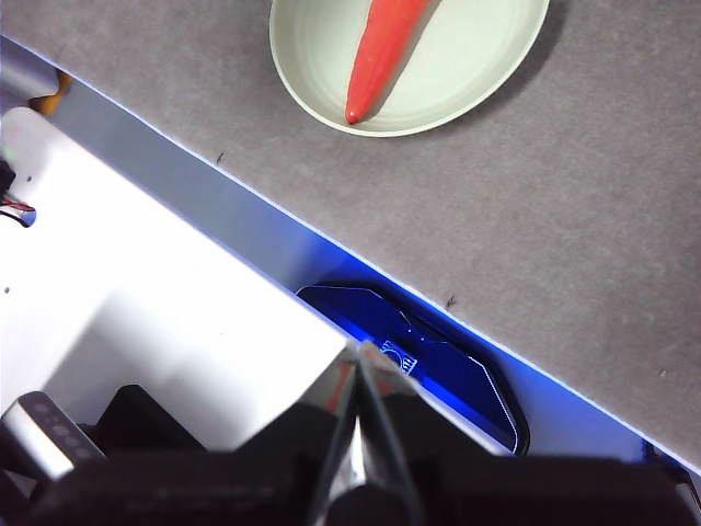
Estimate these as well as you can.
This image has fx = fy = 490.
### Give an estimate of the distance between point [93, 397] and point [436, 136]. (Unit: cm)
About 34.3 centimetres.

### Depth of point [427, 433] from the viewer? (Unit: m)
About 0.086 metres.

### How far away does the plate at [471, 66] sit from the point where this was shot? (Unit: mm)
About 344 millimetres.

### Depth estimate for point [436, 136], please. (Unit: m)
About 0.349 metres.

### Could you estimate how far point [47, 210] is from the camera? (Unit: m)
About 0.450 metres.

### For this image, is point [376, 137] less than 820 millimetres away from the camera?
Yes.

